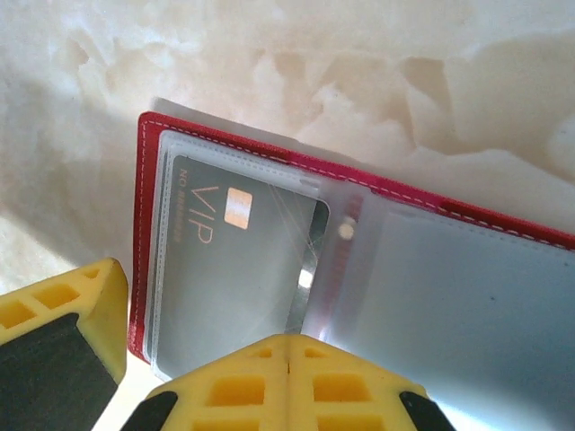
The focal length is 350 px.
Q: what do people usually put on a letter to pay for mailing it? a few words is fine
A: a postage stamp
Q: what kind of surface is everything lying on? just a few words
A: a beige, marble-patterned surface
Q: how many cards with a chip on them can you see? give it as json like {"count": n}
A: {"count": 1}
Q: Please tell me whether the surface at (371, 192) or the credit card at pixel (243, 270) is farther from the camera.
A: The credit card at pixel (243, 270)
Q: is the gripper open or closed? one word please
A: open
